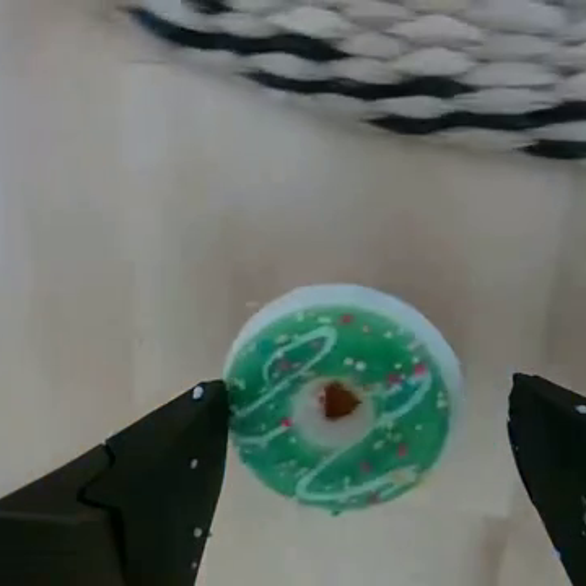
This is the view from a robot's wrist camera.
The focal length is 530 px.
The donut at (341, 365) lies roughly 0.4 in from the fingertips.
